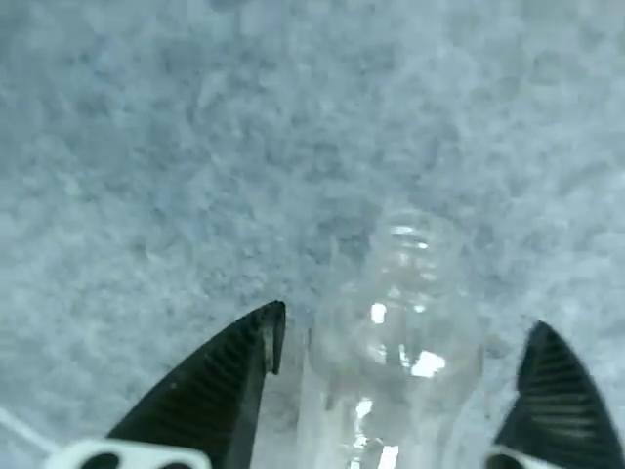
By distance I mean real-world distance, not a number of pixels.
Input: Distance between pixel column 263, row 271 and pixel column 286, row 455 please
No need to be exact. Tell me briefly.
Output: Straight-line distance, pixel column 263, row 271 to pixel column 286, row 455: 0.08m.
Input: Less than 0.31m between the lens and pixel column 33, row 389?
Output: Yes.
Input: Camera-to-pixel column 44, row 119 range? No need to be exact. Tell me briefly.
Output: Pixel column 44, row 119 appears at a camera distance of 0.11m.
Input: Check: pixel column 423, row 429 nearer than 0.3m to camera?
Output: Yes.
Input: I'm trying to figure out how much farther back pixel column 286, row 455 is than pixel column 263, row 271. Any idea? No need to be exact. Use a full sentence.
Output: Seen from the camera, pixel column 286, row 455 lies further off than pixel column 263, row 271 by about 0.03m.
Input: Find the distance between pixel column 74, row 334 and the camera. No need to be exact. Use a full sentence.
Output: The distance between the lens and pixel column 74, row 334 is 0.14m.
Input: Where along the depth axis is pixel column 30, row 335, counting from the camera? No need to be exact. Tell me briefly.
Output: The camera is separated from pixel column 30, row 335 by 0.14m.
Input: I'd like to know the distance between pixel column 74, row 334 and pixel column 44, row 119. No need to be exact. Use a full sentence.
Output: Between pixel column 74, row 334 and pixel column 44, row 119, the distance is 0.07m.
